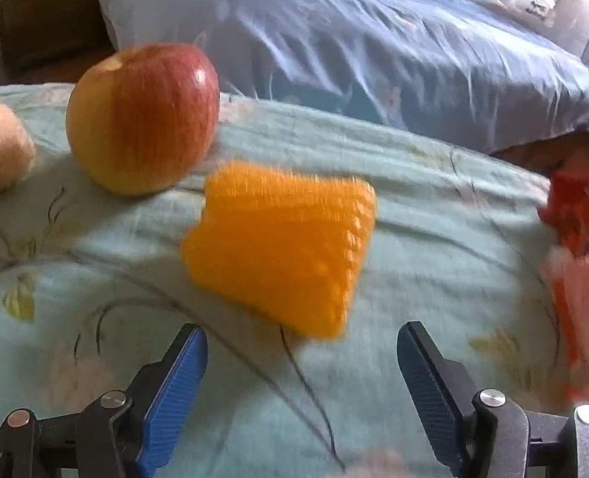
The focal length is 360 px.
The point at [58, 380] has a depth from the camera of 11 centimetres.
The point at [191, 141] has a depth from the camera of 16 centimetres.
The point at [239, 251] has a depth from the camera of 12 centimetres.
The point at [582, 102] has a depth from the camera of 79 centimetres.
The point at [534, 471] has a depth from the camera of 11 centimetres.
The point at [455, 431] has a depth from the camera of 7 centimetres.
